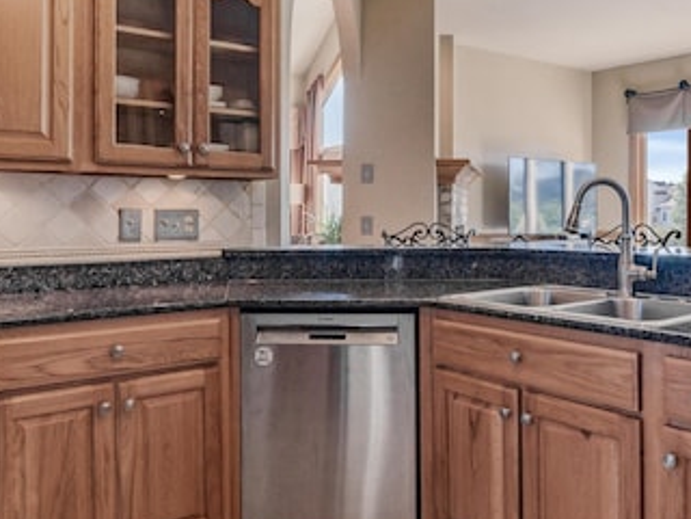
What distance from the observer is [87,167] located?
2.48 m

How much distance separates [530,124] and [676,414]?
5.22m

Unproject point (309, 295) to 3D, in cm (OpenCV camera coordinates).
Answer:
(-11, 12, 247)

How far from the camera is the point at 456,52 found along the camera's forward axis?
585cm

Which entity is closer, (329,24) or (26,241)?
(26,241)

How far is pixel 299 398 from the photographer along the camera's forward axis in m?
2.34

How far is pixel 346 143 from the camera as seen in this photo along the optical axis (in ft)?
14.4

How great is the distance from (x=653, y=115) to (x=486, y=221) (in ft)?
6.82

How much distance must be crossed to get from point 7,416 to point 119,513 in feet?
1.48

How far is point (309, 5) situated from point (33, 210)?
458 cm

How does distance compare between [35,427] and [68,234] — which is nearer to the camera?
[35,427]

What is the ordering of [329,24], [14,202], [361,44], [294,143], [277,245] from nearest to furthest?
[14,202]
[277,245]
[361,44]
[329,24]
[294,143]

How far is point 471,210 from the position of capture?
5.86 m

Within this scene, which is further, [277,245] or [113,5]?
[277,245]

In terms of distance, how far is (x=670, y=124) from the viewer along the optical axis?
235 inches

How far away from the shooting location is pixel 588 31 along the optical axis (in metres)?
5.27

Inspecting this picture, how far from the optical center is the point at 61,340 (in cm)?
213

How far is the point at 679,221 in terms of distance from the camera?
20.2 ft

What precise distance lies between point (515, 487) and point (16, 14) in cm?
216

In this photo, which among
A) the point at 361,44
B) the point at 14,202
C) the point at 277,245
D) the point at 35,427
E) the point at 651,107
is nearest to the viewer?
the point at 35,427

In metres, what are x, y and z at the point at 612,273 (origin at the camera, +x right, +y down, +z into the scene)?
(0.98, 0.05, 2.31)

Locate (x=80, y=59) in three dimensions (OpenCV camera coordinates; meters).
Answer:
(-0.87, -0.69, 2.43)

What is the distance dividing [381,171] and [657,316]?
2.50 meters
